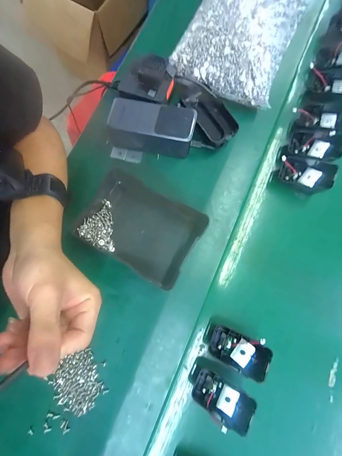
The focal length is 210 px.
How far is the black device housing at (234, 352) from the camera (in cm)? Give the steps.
Opposite edges: (205, 336), (269, 366)
Real size ~ 9.2 cm
Apparent size = sqrt((269 - 205)**2 + (366 - 336)**2) = 71 px
Depth = focal length * real size / apparent size = 210 * 9.2 / 71 = 27.2 cm
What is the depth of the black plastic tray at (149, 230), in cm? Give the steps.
Opposite edges: (90, 204), (185, 259)
Real size ~ 16.6 cm
Apparent size = sqrt((185 - 90)**2 + (259 - 204)**2) = 110 px
Depth = focal length * real size / apparent size = 210 * 16.6 / 110 = 31.7 cm
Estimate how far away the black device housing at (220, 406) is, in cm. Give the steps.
Opposite edges: (192, 380), (252, 419)
Real size ~ 9.0 cm
Apparent size = sqrt((252 - 192)**2 + (419 - 380)**2) = 72 px
Depth = focal length * real size / apparent size = 210 * 9.0 / 72 = 26.2 cm
